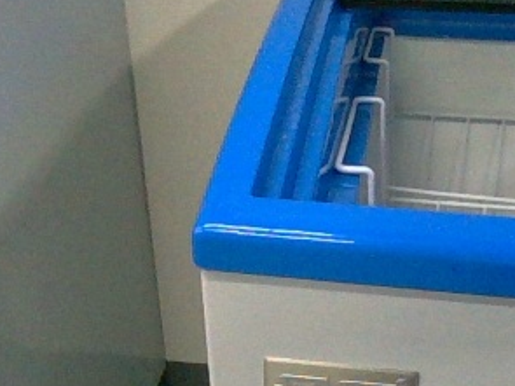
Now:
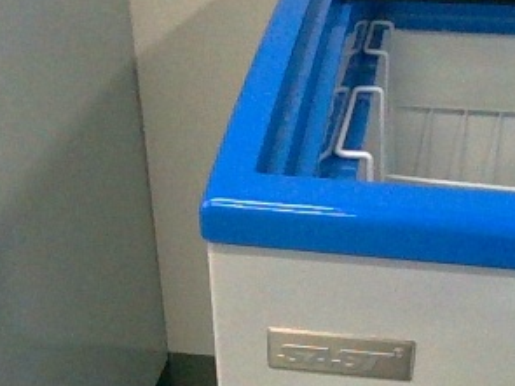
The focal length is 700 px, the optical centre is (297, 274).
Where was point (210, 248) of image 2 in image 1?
[203, 275]
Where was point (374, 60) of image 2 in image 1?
[375, 69]
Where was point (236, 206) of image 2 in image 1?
[230, 232]
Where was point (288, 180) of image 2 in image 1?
[285, 204]
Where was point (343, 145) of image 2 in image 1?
[343, 160]
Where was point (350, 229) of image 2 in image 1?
[349, 257]
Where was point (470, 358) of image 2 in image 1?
out of view
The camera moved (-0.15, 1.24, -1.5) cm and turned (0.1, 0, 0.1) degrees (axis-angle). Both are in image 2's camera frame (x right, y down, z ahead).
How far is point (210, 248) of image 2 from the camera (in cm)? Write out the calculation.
Match in image 1: (203, 275)
Lens distortion: small
Corrected for the turn = (203, 275) rotated by (-0.1, 0, -0.1) degrees = (203, 276)
Shift in y = 276 - 248 = 28 px
Pixels from centre = 276 - 274 = 2 px
Depth = (focal length * move down - pixels from centre * move ahead) / shift = (700 * 1.24 - 2 * (-1.5)) / 28 = (868 - (-3)) / 28 = 871 / 28 = 31.1 cm
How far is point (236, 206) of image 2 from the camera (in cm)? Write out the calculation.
Match in image 1: (230, 232)
Lens distortion: small
Corrected for the turn = (230, 232) rotated by (-0.1, 0, -0.1) degrees = (230, 233)
Shift in y = 233 - 206 = 27 px
Pixels from centre = 233 - 274 = -41 px
Depth = (focal length * move down - pixels from centre * move ahead) / shift = (700 * 1.24 - (-41) * (-1.5)) / 27 = (868 - 61.5) / 27 = 806.5 / 27 = 29.9 cm
